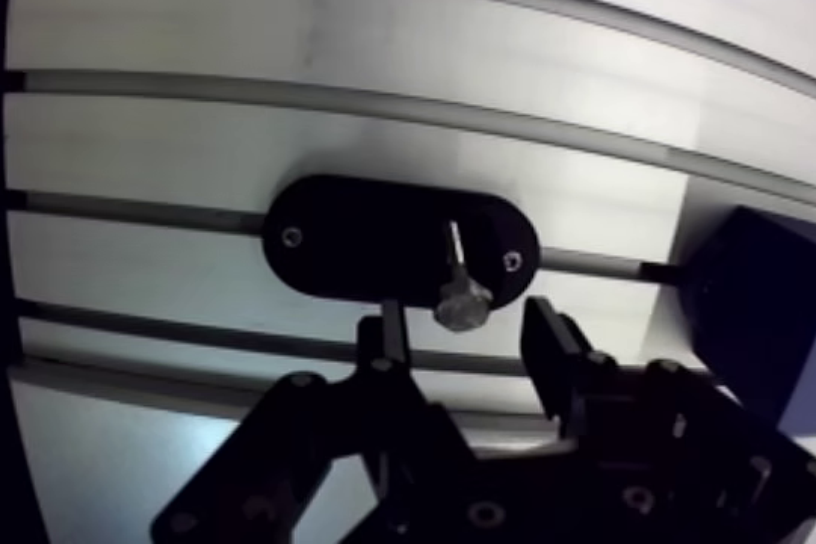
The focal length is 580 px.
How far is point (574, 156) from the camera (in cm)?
21.0
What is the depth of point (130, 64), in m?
0.19
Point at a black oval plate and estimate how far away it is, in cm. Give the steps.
Pixel: (330, 245)
Opposite edges: (262, 229), (540, 258)
Apparent size = √((540 - 262)² + (258 - 229)²) = 280 px
Physical size ≈ 10.4 cm
Distance from the camera = focal length · physical size / apparent size = 580 · 10.4 / 280 = 21.5 cm
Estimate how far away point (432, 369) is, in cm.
24.1
